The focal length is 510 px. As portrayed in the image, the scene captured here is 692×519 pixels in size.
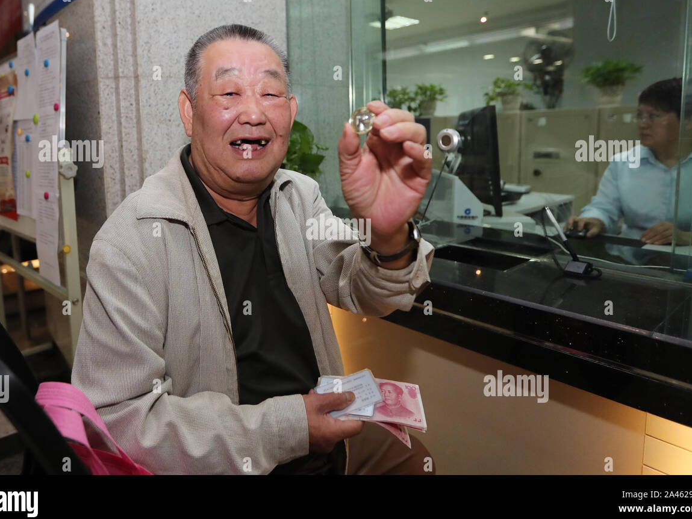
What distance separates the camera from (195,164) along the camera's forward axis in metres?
1.42

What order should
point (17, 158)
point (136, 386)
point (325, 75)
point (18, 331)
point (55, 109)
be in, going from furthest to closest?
point (18, 331)
point (325, 75)
point (17, 158)
point (55, 109)
point (136, 386)

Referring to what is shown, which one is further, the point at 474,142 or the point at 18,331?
the point at 18,331

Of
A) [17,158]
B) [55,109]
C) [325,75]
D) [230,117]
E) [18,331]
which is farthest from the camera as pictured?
[18,331]

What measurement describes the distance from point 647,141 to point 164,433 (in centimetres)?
240

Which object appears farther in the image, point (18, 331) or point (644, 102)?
point (18, 331)

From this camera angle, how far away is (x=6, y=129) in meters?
2.63

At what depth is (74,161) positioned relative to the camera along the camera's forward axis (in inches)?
95.7

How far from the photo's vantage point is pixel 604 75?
2.85 m

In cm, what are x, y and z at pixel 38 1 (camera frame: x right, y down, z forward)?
(-165, -139, 271)

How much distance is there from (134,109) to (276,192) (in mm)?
1177

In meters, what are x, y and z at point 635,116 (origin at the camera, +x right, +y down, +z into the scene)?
(1.48, -0.73, 2.63)

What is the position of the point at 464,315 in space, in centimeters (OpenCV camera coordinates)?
(40, 19, 173)

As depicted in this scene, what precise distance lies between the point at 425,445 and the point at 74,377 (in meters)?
1.34

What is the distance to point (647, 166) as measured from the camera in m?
2.45

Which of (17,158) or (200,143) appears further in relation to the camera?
(17,158)

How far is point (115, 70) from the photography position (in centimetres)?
221

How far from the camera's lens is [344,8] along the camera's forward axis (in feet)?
9.99

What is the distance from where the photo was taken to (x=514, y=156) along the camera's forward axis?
3.41 m

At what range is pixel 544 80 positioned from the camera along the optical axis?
3.40 meters

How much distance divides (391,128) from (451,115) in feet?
9.53

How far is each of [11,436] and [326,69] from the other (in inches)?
107

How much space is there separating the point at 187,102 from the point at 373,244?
2.21ft
